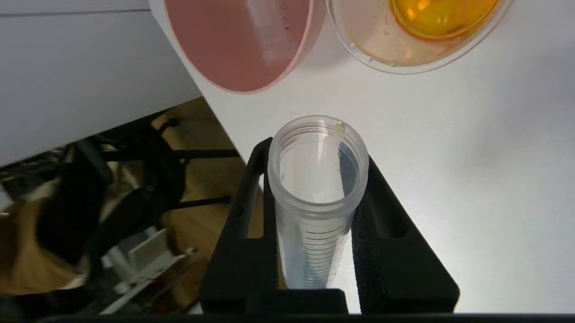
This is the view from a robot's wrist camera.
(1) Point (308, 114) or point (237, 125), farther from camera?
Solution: point (237, 125)
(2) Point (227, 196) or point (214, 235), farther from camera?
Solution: point (214, 235)
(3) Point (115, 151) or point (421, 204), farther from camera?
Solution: point (115, 151)
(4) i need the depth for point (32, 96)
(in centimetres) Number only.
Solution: 41.7
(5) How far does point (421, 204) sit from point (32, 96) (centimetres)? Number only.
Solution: 53.6
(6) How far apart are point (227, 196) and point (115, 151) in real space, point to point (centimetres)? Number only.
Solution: 97.9
